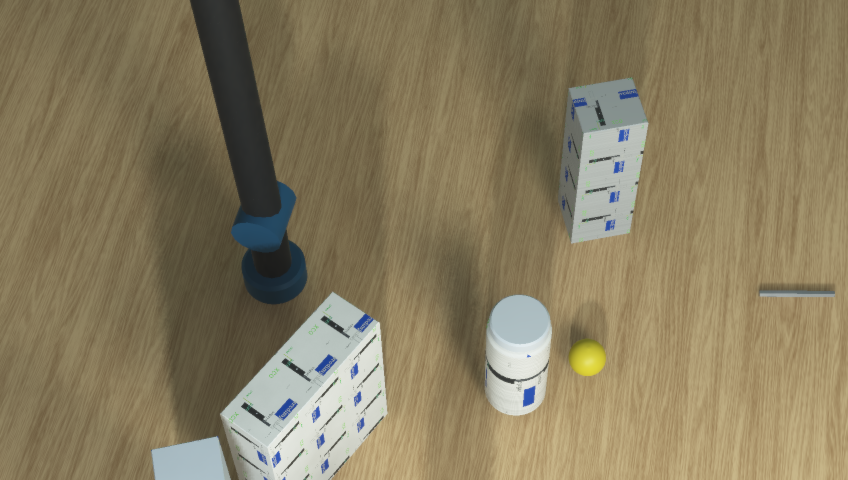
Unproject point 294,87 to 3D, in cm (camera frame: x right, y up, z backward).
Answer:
(-15.7, 18.5, -185.3)

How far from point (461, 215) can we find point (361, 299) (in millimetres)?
157

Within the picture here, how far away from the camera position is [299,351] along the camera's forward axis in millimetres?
1432

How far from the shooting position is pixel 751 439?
158.6 cm

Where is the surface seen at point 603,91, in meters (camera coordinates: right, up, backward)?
(0.186, 0.154, -1.580)

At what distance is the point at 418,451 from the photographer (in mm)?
1585

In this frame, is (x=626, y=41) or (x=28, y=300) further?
(x=626, y=41)

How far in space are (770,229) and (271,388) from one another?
638 mm

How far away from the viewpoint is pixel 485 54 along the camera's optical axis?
187.6cm

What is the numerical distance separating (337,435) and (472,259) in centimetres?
29.7

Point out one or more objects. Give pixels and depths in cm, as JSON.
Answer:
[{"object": "jar", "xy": [517, 354], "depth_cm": 149.5}]

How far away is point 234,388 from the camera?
1.63m

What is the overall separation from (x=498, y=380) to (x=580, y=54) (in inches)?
19.91

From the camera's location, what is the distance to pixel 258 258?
5.368 feet

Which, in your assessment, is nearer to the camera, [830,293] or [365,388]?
[365,388]

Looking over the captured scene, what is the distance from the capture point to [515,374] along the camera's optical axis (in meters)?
1.52

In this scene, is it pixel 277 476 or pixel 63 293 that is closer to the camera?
pixel 277 476

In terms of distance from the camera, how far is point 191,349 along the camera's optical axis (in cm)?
165.6
